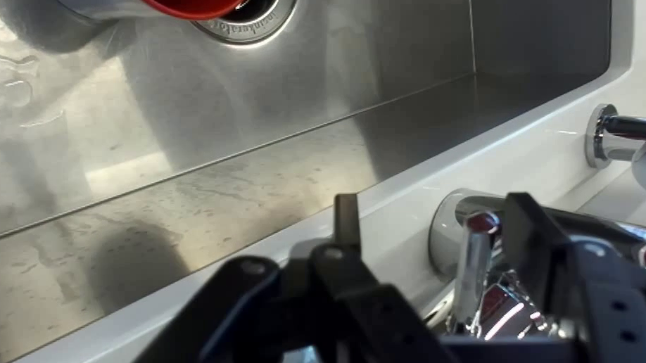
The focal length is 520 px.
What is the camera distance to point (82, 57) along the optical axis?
0.309 metres

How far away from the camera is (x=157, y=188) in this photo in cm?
34.1

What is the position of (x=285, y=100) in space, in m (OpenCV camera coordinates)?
(-0.030, -0.064, 0.410)

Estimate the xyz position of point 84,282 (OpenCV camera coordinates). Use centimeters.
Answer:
(-10.3, 4.3, 22.8)

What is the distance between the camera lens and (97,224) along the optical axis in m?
0.293

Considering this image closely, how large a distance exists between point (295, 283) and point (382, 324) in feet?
0.113

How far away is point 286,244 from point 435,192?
98 millimetres

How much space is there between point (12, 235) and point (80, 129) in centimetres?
7.0

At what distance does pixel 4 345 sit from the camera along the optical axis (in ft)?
0.630

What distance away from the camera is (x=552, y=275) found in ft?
0.434

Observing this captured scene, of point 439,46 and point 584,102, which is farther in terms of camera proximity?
point 439,46

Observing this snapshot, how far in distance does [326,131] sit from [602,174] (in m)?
0.233

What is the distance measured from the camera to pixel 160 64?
34.0 cm

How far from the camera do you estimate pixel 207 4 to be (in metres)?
0.256

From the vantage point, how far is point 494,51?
1.789 feet

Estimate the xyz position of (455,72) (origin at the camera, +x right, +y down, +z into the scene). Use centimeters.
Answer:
(14.3, -11.8, 54.6)

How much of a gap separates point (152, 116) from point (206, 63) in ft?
0.178

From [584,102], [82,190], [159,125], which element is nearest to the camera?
[82,190]

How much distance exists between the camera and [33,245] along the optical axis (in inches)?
10.89

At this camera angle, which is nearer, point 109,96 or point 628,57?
point 109,96

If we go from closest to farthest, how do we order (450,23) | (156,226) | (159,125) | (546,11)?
(156,226), (159,125), (546,11), (450,23)

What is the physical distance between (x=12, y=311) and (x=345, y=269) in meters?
0.164

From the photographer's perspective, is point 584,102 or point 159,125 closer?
point 159,125
